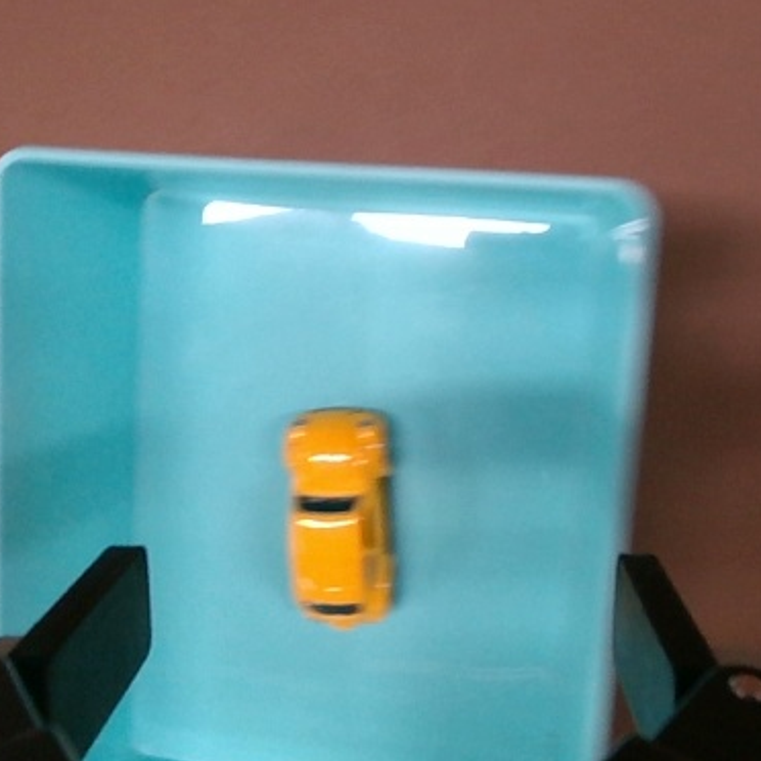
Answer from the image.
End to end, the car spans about 10.3 centimeters.
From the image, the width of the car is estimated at 4.5 centimeters.
